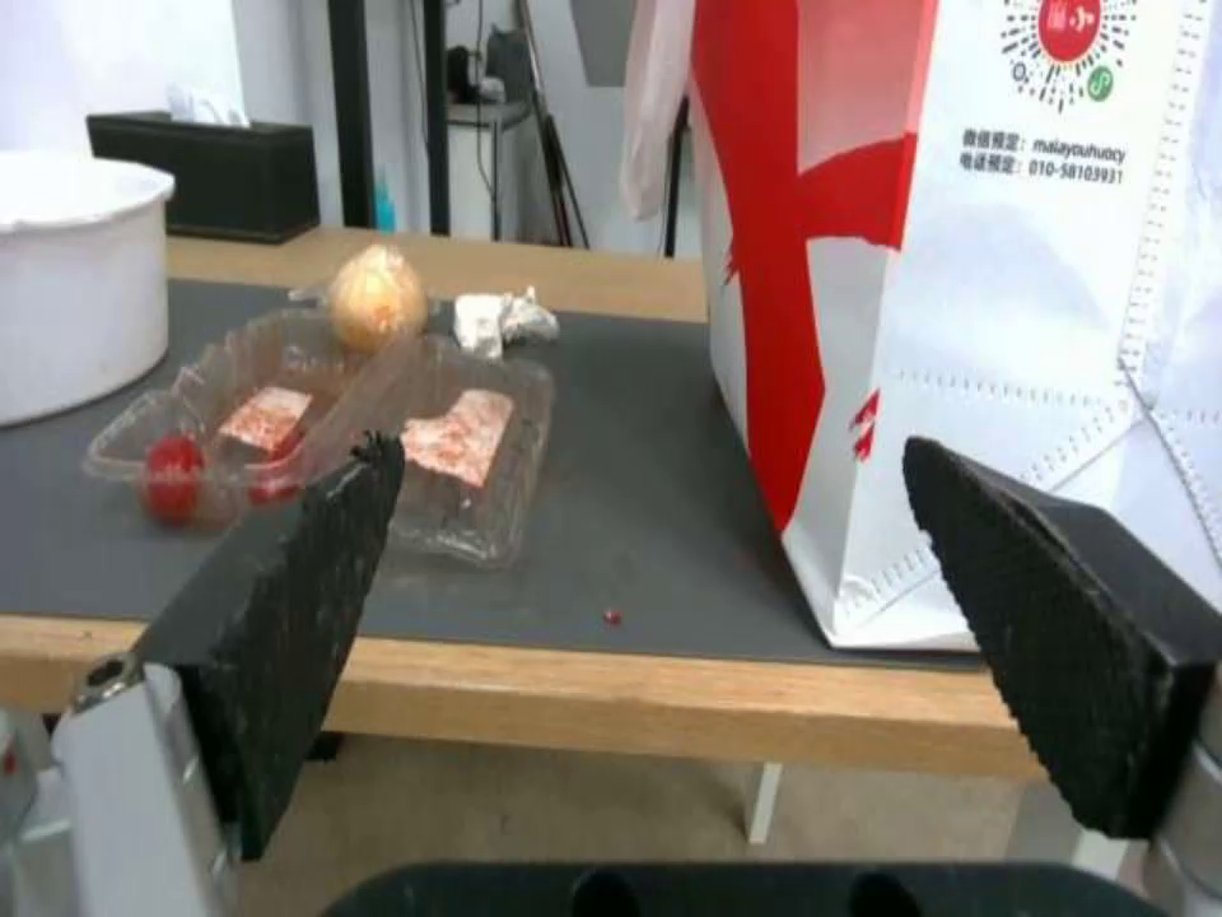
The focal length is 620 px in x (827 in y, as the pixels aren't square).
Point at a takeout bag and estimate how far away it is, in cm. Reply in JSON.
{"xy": [969, 294], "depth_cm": 22.3}
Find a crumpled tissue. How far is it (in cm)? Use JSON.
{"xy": [504, 320], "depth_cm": 51.4}
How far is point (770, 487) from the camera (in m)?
0.31
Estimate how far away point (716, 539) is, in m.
0.34
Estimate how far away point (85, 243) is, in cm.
35.3
